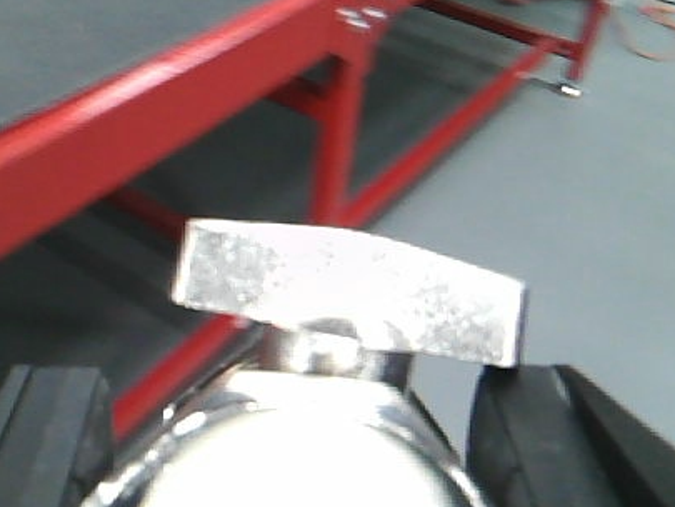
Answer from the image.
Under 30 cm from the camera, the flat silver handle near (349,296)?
Yes
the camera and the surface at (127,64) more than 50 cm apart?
Yes
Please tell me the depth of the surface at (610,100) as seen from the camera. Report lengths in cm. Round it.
Around 235 cm
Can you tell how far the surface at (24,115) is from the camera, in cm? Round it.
Around 72 cm
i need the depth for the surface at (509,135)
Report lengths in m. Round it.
Around 2.17 m
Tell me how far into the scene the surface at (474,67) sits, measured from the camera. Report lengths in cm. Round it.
Around 244 cm
